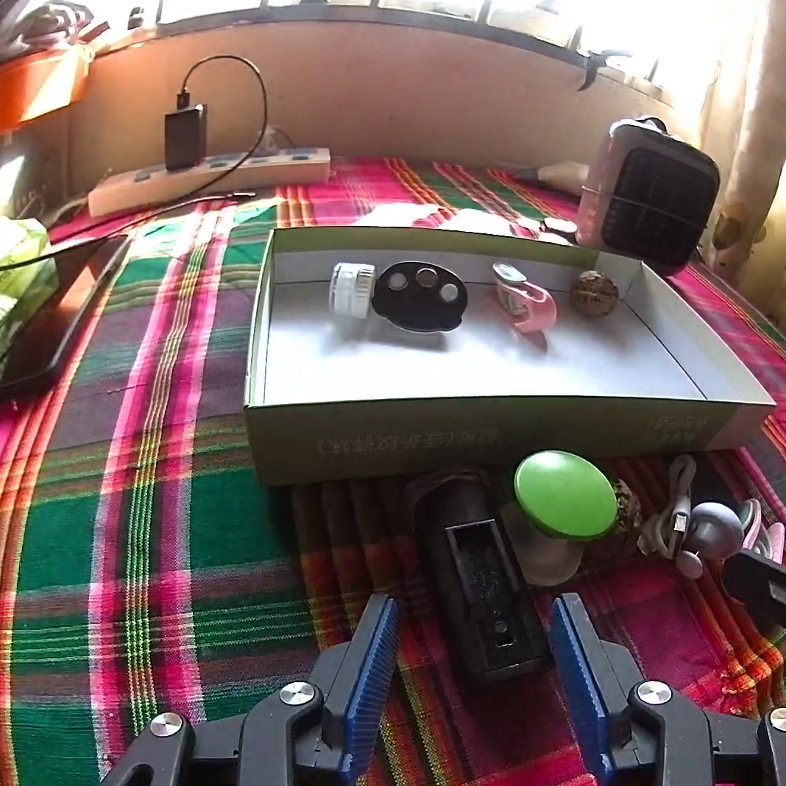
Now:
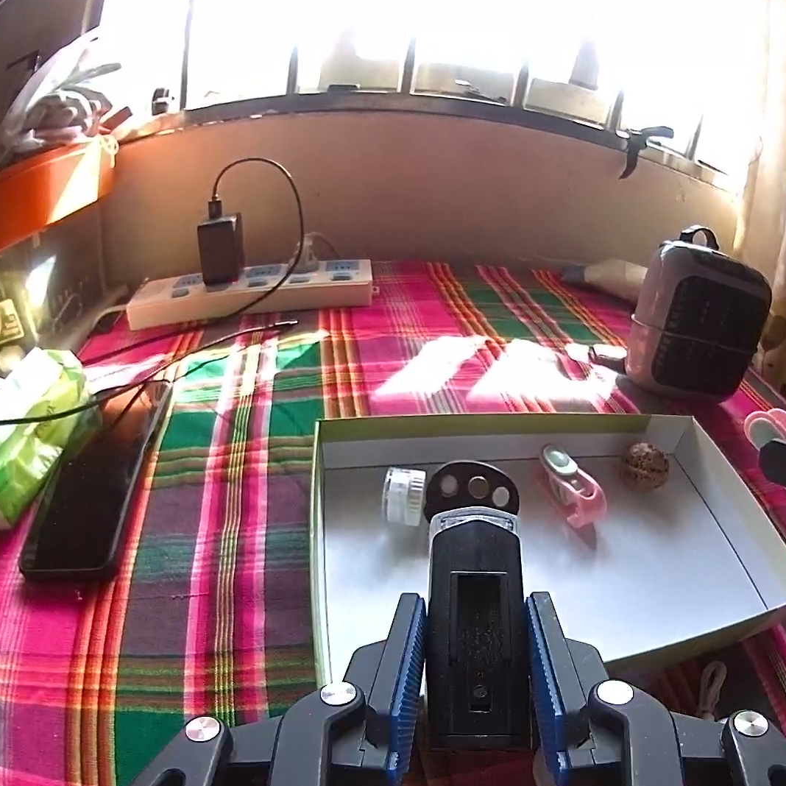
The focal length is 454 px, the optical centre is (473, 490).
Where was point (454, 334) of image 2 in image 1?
[407, 202]
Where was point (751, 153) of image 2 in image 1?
[709, 77]
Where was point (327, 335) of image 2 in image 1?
[284, 200]
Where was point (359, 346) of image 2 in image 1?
[314, 207]
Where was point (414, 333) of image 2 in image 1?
[369, 200]
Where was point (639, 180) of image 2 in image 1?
[597, 95]
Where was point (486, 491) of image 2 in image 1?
[434, 282]
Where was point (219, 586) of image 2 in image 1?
[157, 376]
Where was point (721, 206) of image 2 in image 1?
[677, 124]
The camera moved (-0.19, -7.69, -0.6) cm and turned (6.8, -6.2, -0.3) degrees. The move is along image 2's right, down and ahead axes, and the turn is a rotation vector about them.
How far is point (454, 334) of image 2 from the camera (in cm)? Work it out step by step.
Match in image 1: (407, 202)
Lens distortion: too large to triangulate
Depth by eye ≈ 38.6 cm
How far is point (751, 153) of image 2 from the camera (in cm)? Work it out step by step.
Match in image 1: (709, 77)
Lens distortion: too large to triangulate
Depth by eye ≈ 39.5 cm
